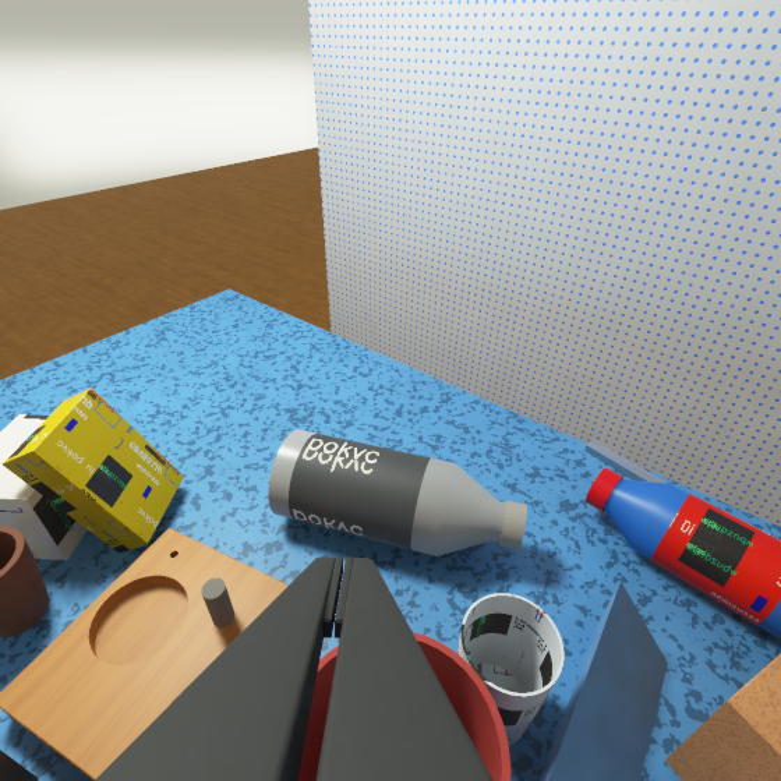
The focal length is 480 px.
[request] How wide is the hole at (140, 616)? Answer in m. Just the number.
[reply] 0.05
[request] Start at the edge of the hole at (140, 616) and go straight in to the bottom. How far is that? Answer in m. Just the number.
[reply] 0.01
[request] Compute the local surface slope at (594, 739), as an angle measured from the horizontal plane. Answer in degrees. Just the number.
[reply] 49
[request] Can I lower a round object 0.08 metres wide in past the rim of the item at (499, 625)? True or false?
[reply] false
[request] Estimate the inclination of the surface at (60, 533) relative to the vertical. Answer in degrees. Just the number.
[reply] 0
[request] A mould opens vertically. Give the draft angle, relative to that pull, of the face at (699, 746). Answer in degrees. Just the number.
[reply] 0
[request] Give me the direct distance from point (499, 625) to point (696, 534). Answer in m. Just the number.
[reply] 0.14
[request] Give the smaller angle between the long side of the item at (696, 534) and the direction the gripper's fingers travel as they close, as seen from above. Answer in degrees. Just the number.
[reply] 43
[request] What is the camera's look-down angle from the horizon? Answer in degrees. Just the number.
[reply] 37
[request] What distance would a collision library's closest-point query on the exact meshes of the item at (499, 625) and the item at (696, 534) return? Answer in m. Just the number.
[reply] 0.12
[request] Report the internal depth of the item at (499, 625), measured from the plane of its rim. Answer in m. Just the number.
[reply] 0.07
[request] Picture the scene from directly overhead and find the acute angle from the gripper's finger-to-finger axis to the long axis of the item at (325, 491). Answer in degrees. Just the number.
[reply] 15
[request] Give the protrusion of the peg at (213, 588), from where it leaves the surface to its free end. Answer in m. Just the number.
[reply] 0.03
